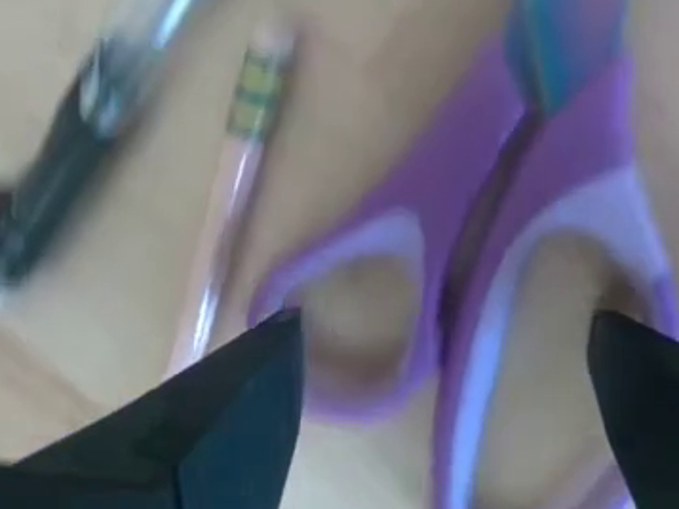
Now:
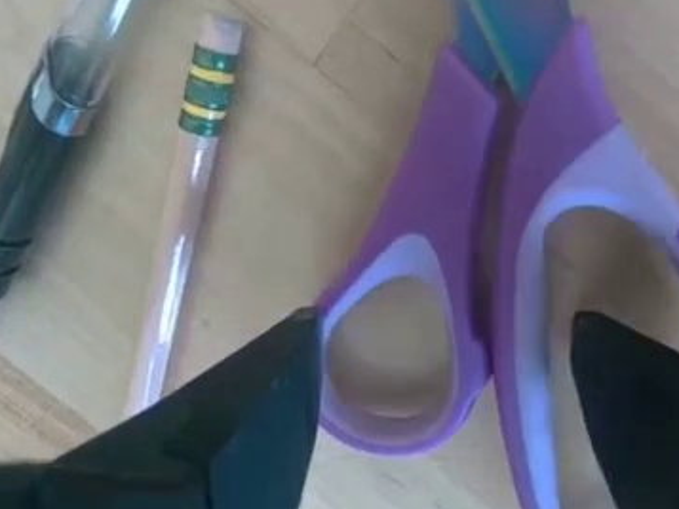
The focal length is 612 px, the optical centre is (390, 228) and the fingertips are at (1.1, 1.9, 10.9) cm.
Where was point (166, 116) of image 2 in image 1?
[213, 118]
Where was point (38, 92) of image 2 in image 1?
[86, 86]
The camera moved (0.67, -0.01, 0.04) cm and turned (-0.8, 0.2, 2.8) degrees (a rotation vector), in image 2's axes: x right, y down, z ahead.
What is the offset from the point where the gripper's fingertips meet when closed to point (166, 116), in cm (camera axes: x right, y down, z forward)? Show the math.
Same point in image 1: (213, 118)
Lens distortion: small
Corrected for the turn = (213, 118) rotated by (0.8, -0.2, -2.8) degrees = (205, 118)
Shift in x = 205 − 166 = 39 px
Pixels from centre = 205 − 390 = -185 px
Depth = (focal length × move right − pixels from centre × move ahead) ÷ shift = (612 × 0.67 − (-185) × 0.04) ÷ 39 = (410.04 − (-7.4)) ÷ 39 = 417.44 ÷ 39 = 10.7 cm
Right of the camera = (x − centre x) × depth ÷ focal length = (166 − 390) × 10.7 ÷ 612 = -3.9 cm
Down from the camera = (y − centre y) × depth ÷ focal length = (116 − 228) × 10.7 ÷ 612 = -2.0 cm
Offset = (right, down, depth) − fingertips = (-3.9, -2.0, 10.7) − (1.1, 1.9, 10.9) = (-5.0, -3.9, -0.2) cm
Between the fingers? no
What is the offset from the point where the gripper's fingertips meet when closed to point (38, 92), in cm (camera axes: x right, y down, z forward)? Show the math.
Same point in image 1: (86, 86)
Lens distortion: small
Corrected for the turn = (86, 86) rotated by (0.8, -0.2, -2.8) degrees = (76, 92)
Shift in x = 76 − 38 = 38 px
Pixels from centre = 76 − 390 = -314 px
Depth = (focal length × move right − pixels from centre × move ahead) ÷ shift = (612 × 0.67 − (-314) × 0.04) ÷ 38 = (410.04 − (-12.56)) ÷ 38 = 422.6 ÷ 38 = 11.1 cm
Right of the camera = (x − centre x) × depth ÷ focal length = (38 − 390) × 11.1 ÷ 612 = -6.4 cm
Down from the camera = (y − centre y) × depth ÷ focal length = (92 − 228) × 11.1 ÷ 612 = -2.5 cm
Offset = (right, down, depth) − fingertips = (-6.4, -2.5, 11.1) − (1.1, 1.9, 10.9) = (-7.5, -4.4, 0.2) cm
Between the fingers? no
